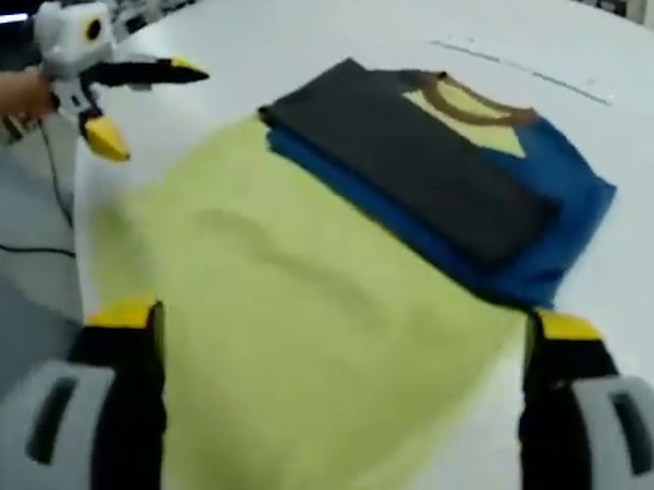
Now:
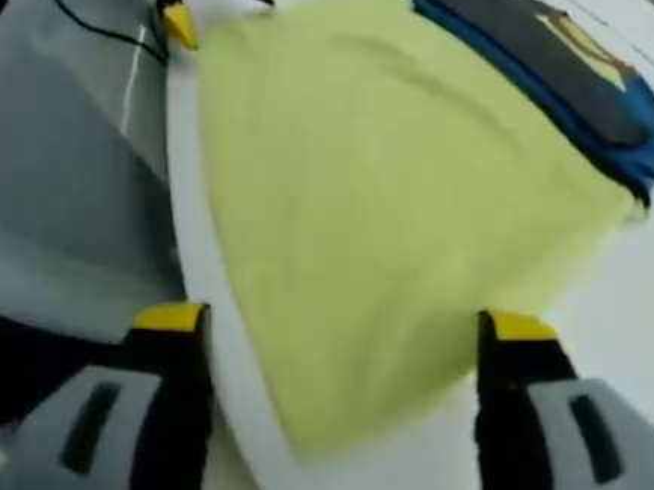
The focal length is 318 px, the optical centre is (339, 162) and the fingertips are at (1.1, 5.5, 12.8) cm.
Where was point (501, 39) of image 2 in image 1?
[357, 164]
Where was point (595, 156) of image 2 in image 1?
[475, 286]
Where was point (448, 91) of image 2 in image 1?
[305, 265]
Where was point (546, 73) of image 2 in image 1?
[411, 191]
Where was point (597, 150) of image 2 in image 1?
[476, 279]
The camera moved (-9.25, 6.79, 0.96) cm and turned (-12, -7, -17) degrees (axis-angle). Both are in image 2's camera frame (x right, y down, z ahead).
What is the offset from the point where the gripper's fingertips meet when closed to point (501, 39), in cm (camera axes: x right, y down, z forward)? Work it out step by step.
In image 1: (357, 164)
Lens distortion: too large to triangulate
Depth by eye ~ 24.3 cm
Right of the camera ~ 14.4 cm
Down from the camera ~ -10.9 cm
From the fingertips = (right, down, depth) - fingertips = (14.4, -10.9, 24.3) - (1.1, 5.5, 12.8) = (13.3, -16.4, 11.5) cm
Would the fingertips close on that exact spot? no
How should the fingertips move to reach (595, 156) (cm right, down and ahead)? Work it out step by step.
In image 1: (475, 286)
Lens distortion: too large to triangulate
Depth by eye ~ 16.9 cm
Right of the camera ~ 17.9 cm
Down from the camera ~ -0.4 cm
From the fingertips = (right, down, depth) - fingertips = (17.9, -0.4, 16.9) - (1.1, 5.5, 12.8) = (16.8, -5.9, 4.1) cm
Would the fingertips close on that exact spot? no
